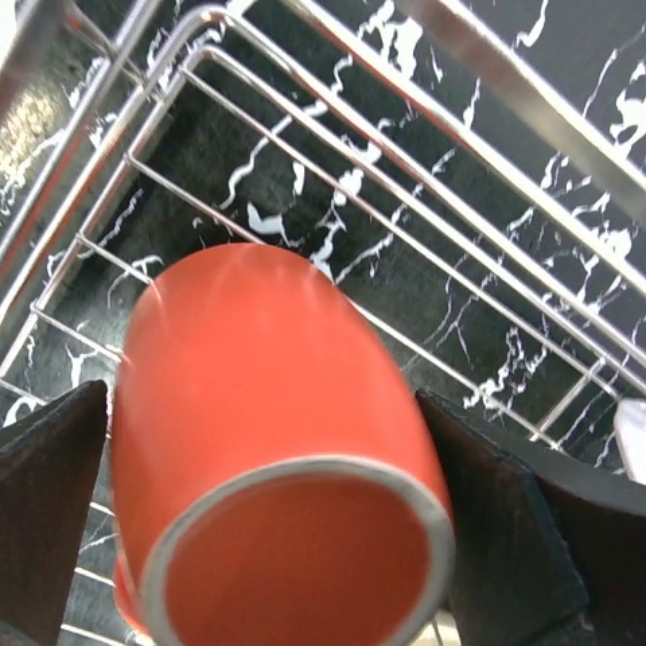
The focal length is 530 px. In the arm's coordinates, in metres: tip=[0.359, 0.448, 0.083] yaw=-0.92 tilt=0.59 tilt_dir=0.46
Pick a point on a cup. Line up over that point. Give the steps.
Cup: at (267, 443)
Going straight down, the gripper lands at: (253, 397)
Offset right in the picture: about -0.004 m
Offset up in the picture: about 0.018 m, after correcting for the viewing angle (in raw pixels, the point is below the landing spot)
Picture right, in the arm's axes = (cos(yaw), sin(yaw)) = (cos(-0.92), sin(-0.92)) = (0.606, -0.796)
Picture up, in the arm's axes = (-sin(yaw), cos(yaw)) = (0.796, 0.606)
Move = offset right * picture right + offset up * picture up = -0.004 * (0.606, -0.796) + 0.018 * (0.796, 0.606) = (0.012, 0.014) m
Goal = tip + move = (0.359, 0.448) + (0.012, 0.014) = (0.371, 0.462) m
Length of the move = sqrt(0.012^2 + 0.014^2) = 0.018 m
Lined up before the move (within 0.02 m)? 0.018 < 0.02, so yes
